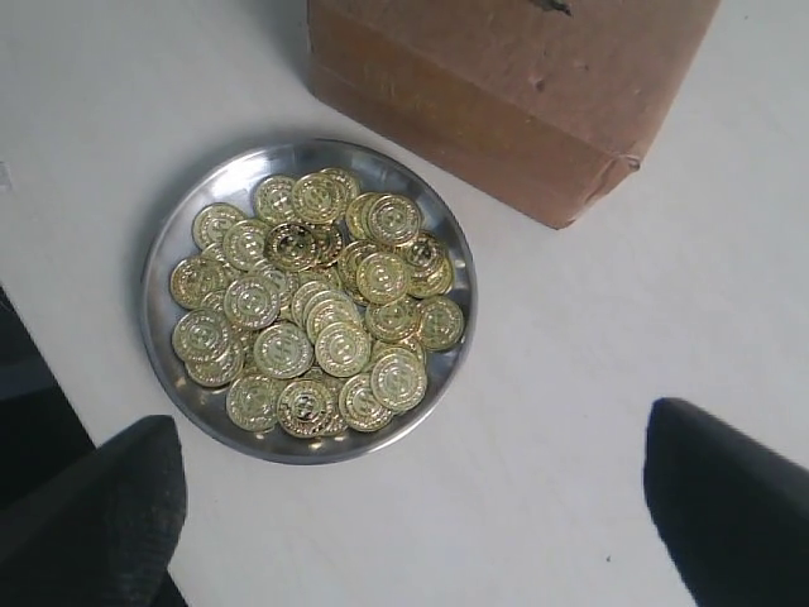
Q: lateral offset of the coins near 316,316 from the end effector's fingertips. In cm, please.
5.2 to the left
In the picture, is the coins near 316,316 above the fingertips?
yes
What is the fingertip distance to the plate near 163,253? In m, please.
0.309
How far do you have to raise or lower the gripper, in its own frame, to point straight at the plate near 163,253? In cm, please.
4.6 down
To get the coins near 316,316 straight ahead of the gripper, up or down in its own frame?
down
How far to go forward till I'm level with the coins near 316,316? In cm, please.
25.2
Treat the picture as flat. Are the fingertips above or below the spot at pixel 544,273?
below
